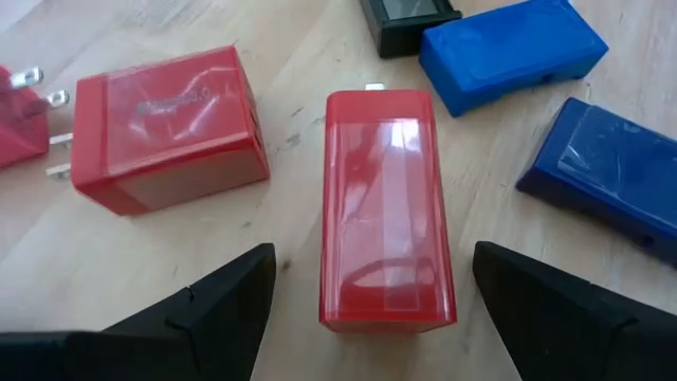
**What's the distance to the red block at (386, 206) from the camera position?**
7.7cm

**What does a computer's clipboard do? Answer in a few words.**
Temporarily holds copied or cut data.

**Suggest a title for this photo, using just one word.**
Chargers

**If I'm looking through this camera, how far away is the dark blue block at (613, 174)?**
10.7cm

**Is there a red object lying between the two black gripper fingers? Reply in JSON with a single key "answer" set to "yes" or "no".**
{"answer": "yes"}

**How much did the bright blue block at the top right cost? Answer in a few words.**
Can't tell from the photo.

